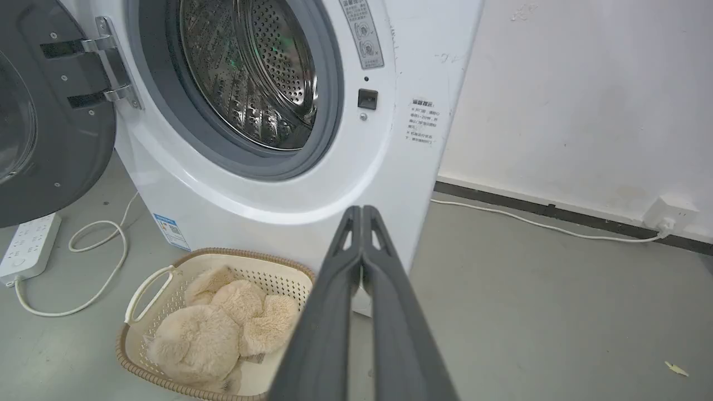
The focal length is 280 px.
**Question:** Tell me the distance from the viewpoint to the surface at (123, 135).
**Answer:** 19.4 inches

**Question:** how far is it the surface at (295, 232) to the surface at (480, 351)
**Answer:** 18.0 inches

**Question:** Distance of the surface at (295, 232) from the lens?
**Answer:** 18.9 inches

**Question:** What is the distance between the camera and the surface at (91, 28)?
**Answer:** 15.0 inches

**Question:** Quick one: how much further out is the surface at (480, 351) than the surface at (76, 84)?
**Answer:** 7.0 inches

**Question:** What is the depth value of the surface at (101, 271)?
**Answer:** 26.4 inches

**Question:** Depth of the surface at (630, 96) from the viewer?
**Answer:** 24.2 inches

